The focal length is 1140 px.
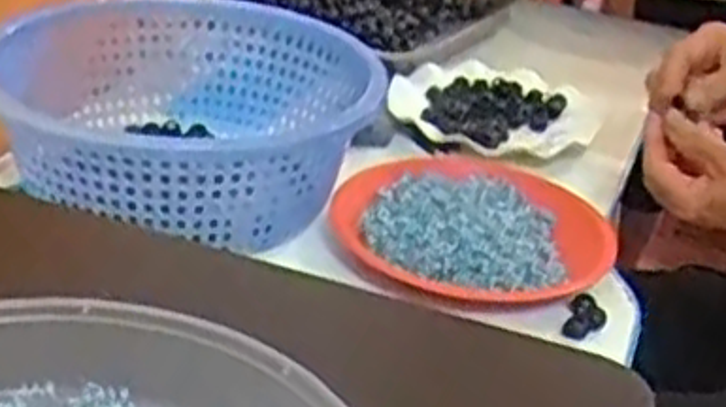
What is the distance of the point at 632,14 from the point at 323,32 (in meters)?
0.652

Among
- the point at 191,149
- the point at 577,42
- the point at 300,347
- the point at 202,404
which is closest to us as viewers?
the point at 202,404

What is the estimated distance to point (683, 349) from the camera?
1029 mm

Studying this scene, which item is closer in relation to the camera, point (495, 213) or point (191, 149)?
point (191, 149)

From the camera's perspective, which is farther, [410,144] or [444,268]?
[410,144]

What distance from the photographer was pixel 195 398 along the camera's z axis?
0.459 metres

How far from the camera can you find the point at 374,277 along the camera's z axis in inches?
29.71

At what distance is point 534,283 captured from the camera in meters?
0.745

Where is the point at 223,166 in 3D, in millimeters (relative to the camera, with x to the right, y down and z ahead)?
(-87, -23, 713)

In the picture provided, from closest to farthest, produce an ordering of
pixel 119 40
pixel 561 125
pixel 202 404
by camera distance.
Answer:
pixel 202 404
pixel 119 40
pixel 561 125

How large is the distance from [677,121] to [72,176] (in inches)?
17.10

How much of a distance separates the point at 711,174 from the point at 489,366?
35.4 cm

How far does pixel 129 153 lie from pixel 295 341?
0.668ft

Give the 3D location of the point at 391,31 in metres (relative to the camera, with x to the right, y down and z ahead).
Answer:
(0.028, -0.171, 1.126)

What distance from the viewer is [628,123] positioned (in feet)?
3.541

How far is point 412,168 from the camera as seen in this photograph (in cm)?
86.7

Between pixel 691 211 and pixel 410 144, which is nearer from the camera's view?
pixel 691 211

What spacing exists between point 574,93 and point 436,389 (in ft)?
2.096

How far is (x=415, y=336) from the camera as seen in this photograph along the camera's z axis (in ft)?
1.767

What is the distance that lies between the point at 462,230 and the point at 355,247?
0.245ft

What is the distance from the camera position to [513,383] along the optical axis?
0.529 metres

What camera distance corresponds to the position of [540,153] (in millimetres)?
960

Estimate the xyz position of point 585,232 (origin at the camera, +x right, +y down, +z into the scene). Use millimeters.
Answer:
(162, 21, 829)
